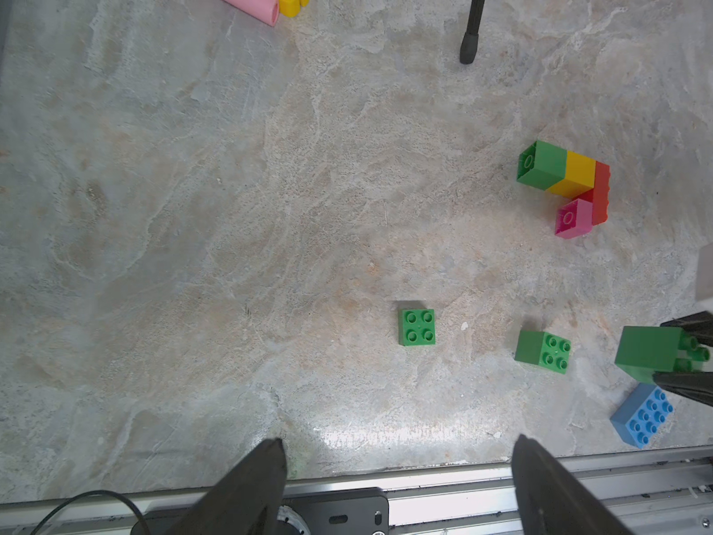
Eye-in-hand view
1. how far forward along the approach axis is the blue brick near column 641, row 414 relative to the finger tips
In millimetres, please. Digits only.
167
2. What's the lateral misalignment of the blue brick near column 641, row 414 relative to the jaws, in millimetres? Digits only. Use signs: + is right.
266
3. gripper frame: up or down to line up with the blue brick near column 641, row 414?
down
